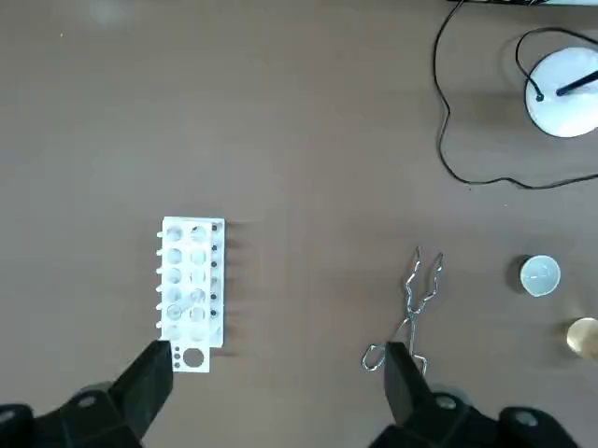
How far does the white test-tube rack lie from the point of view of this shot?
I'd estimate 52 cm.
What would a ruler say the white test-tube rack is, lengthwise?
Roughly 22 cm at its longest.
